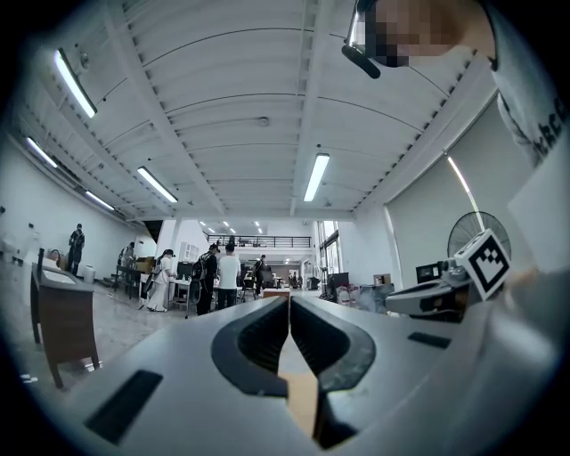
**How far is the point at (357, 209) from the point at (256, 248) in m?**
4.2 m.

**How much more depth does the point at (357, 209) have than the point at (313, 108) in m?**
2.4 m.

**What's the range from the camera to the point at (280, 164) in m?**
2.2 m.

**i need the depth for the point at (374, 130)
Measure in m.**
1.5 m.

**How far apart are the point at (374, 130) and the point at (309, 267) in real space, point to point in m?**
5.5 m.

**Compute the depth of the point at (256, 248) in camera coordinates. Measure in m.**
5.7 m.

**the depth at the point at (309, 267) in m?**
6.0 m.

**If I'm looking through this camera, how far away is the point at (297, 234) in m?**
5.9 m.

